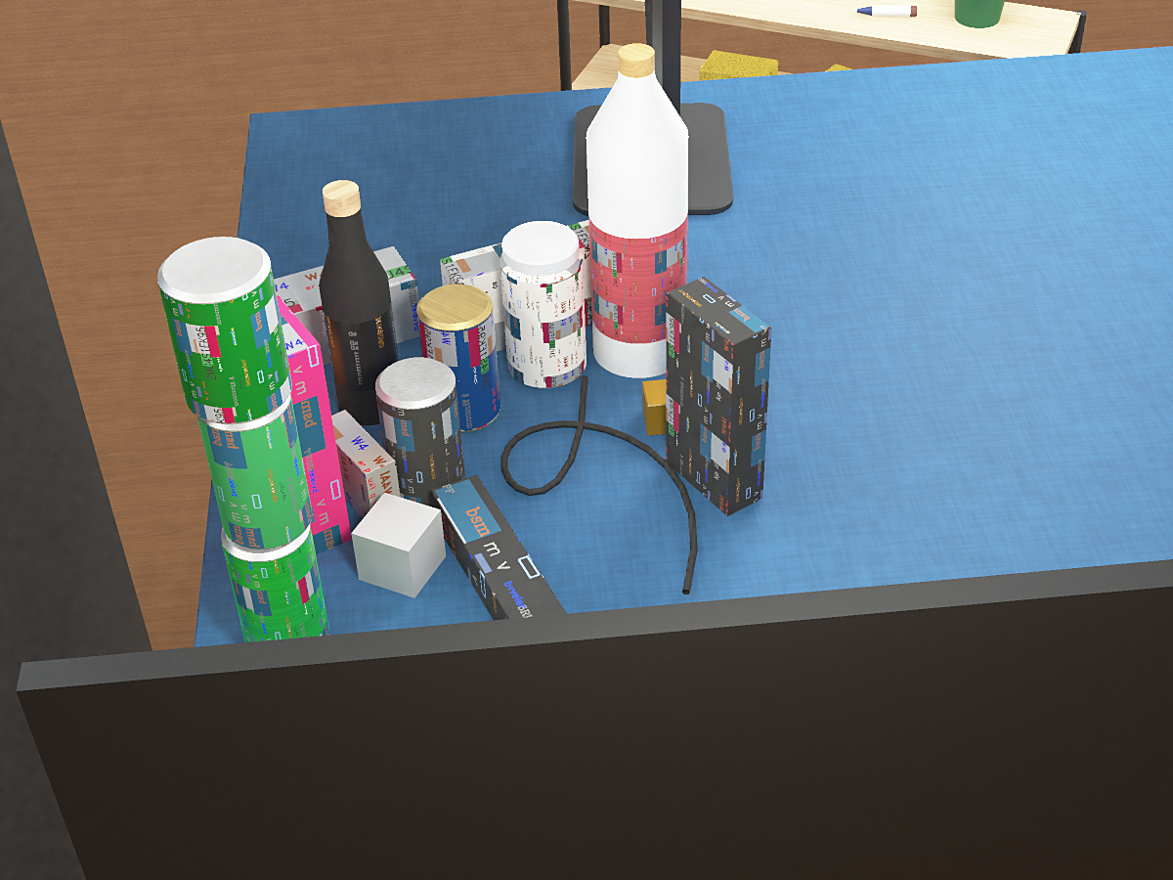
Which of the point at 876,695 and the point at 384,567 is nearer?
the point at 876,695

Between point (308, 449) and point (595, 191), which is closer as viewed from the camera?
point (308, 449)

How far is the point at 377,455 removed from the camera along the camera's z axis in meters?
1.42

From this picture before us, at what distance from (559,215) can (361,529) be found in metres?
0.55

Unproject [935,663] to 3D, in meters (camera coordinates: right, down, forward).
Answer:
(0.194, 0.124, 0.950)

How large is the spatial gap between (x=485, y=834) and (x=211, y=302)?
38.0 cm

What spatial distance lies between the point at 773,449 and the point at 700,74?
1.12m

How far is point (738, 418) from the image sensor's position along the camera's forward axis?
1378 mm

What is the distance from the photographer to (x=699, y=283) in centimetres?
138.6

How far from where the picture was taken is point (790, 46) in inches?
157.22

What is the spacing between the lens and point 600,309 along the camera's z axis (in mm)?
1559

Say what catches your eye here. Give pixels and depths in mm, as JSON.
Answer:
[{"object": "can", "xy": [226, 330], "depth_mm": 1115}, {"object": "box", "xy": [492, 552], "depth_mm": 1365}]

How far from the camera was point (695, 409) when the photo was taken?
1415 mm

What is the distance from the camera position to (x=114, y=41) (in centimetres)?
410.8

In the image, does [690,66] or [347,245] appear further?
[690,66]

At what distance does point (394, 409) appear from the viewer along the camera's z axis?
4.538 feet

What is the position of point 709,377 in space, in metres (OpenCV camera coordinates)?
(0.099, -0.050, 1.375)

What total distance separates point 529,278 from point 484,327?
0.06 m
